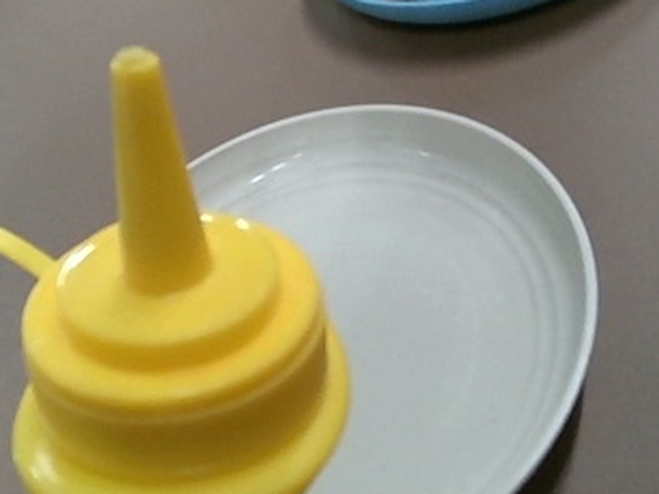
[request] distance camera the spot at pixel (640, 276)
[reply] The depth is 28.0 cm.
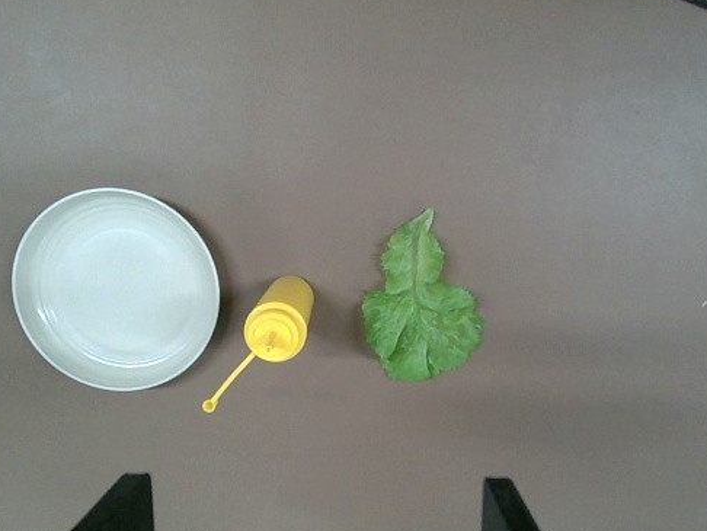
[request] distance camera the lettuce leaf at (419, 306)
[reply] The depth is 55.3 cm.
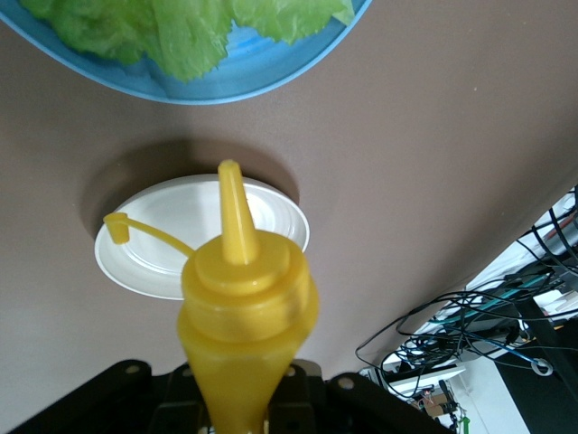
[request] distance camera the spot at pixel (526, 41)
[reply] The depth is 25.8 cm.
